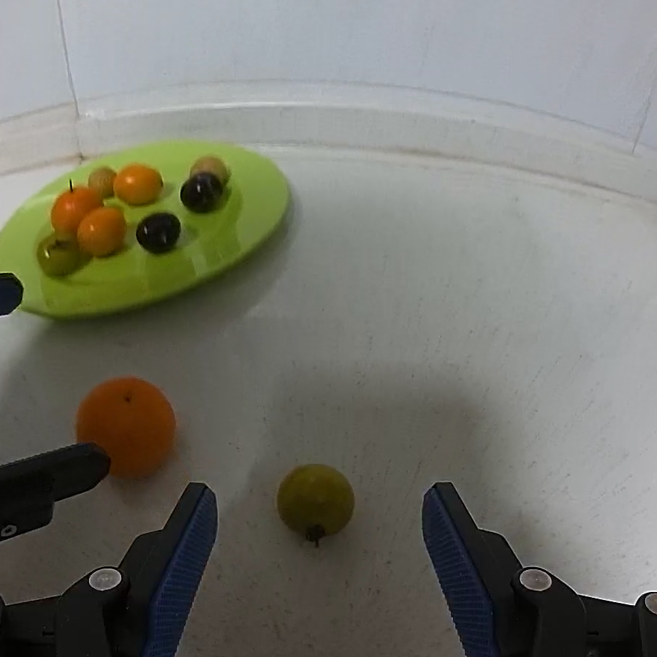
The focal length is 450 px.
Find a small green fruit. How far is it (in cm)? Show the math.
Location: (316, 498)
Edges: (282, 479), (348, 523)
Size in pixels = sqrt((348 - 282)**2 + (523 - 479)**2) = 79 px
Actual size ~ 2.8 cm
Distance from the camera = focal length * actual size / size in pixels = 450 * 2.8 / 79 = 15.9 cm
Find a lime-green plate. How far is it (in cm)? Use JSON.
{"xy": [240, 232], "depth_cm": 26.2}
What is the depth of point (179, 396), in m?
0.204
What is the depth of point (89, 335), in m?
0.227
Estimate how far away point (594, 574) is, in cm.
15.1
